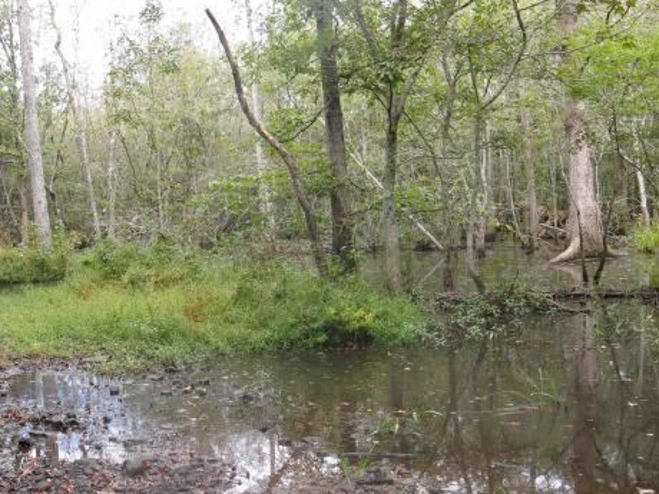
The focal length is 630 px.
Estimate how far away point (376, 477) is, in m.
4.426
